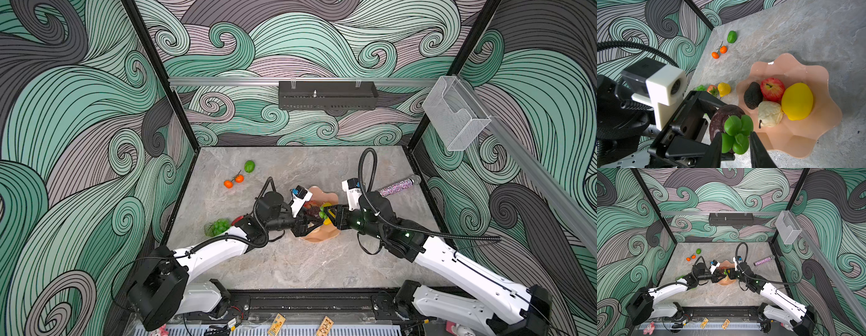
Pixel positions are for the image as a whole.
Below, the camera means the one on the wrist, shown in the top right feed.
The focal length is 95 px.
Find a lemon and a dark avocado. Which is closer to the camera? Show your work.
Lemon: pixel (797, 101), depth ≈ 21.2 cm
Dark avocado: pixel (752, 97), depth ≈ 27.5 cm
Comparison: 21.2 < 27.5
Closer: lemon
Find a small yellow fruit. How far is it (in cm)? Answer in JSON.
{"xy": [724, 89], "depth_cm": 39.5}
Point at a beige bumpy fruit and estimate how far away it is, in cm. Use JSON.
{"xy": [770, 114], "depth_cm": 23.3}
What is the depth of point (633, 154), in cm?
29.6
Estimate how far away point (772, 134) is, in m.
0.25
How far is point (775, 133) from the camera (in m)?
0.25
